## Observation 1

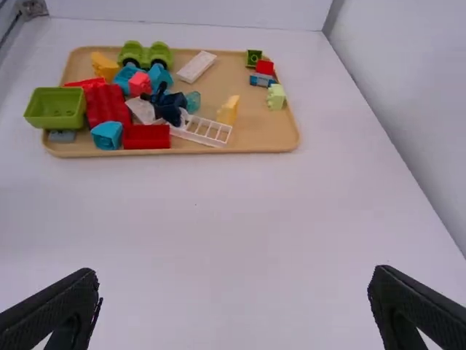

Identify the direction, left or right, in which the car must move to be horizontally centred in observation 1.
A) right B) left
A)
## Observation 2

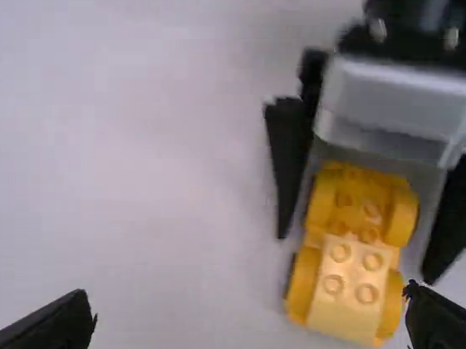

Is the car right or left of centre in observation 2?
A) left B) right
B)
